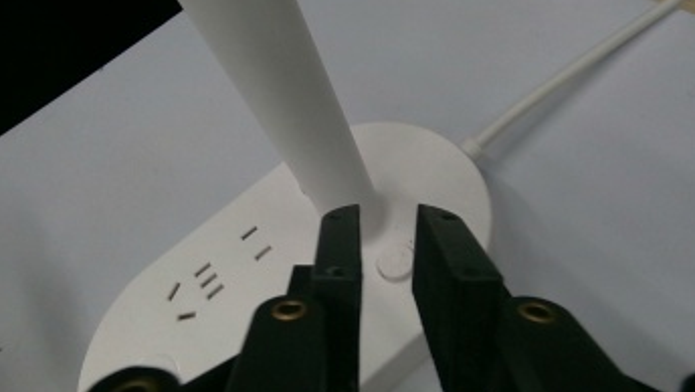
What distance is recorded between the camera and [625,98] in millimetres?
202

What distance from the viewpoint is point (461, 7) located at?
268mm

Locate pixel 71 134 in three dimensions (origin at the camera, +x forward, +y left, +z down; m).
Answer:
(0.312, 0.198, -0.044)

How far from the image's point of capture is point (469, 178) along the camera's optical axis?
167mm

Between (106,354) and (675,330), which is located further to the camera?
(106,354)

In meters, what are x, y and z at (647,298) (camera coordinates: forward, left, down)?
(0.156, -0.107, 0.036)

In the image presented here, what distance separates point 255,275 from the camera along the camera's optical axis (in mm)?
170

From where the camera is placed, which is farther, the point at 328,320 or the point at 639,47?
the point at 639,47

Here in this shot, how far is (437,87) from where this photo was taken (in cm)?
23.9

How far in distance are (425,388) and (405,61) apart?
17.8cm

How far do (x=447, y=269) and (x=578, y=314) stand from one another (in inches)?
4.31

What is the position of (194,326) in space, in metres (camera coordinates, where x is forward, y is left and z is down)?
(0.166, 0.059, 0.050)

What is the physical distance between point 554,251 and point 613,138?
6.2 centimetres

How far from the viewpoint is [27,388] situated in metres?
0.207

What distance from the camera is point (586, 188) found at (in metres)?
0.184

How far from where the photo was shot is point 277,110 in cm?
10.7

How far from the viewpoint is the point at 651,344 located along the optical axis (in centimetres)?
14.8

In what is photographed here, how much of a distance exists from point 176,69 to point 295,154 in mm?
237

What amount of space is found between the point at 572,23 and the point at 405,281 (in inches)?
7.02

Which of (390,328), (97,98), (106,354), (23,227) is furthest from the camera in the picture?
(97,98)

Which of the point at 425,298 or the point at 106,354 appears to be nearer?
the point at 425,298

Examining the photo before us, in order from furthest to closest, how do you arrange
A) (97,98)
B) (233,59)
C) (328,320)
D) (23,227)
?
(97,98)
(23,227)
(233,59)
(328,320)

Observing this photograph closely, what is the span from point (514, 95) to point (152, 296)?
19.2 centimetres
